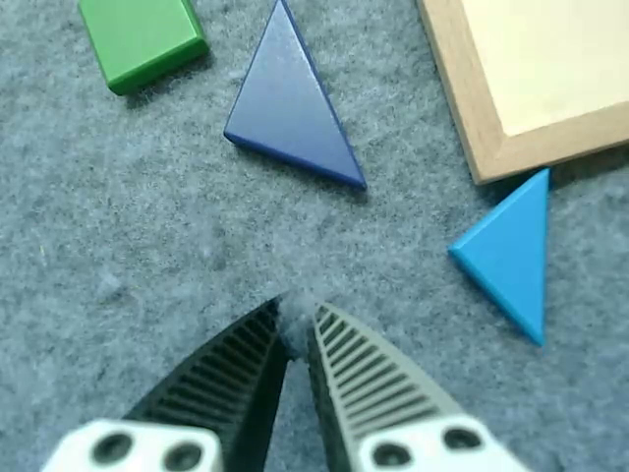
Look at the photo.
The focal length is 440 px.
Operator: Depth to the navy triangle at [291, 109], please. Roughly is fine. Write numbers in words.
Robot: thirteen centimetres
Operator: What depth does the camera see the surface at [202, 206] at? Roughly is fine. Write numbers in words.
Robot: fourteen centimetres
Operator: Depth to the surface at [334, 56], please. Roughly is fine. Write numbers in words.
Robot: fourteen centimetres
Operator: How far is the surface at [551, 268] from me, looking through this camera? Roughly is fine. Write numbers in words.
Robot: twelve centimetres
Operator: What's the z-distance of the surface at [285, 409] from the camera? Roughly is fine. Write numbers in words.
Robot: thirteen centimetres
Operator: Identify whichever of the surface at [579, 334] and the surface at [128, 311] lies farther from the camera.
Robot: the surface at [128, 311]
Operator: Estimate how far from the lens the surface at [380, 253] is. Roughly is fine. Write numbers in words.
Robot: thirteen centimetres
